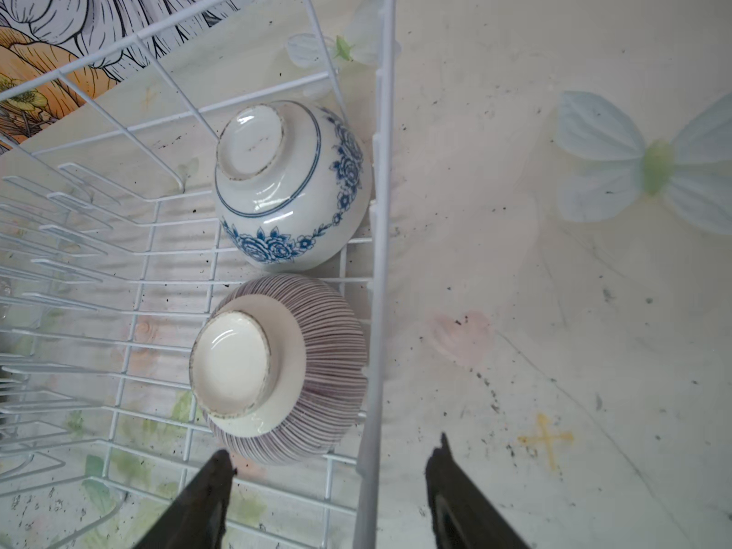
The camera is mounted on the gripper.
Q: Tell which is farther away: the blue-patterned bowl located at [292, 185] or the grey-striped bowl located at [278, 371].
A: The blue-patterned bowl is the more distant one.
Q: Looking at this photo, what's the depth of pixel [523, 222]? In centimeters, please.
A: It's roughly 20.8 centimeters from the lens.
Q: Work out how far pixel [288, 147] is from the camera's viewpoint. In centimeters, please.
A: 16.9 centimeters, roughly.
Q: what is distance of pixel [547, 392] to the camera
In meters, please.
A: Around 0.182 meters.
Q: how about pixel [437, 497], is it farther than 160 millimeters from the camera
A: No.
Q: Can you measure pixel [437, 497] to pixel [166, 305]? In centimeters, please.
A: They're about 28.3 centimeters apart.
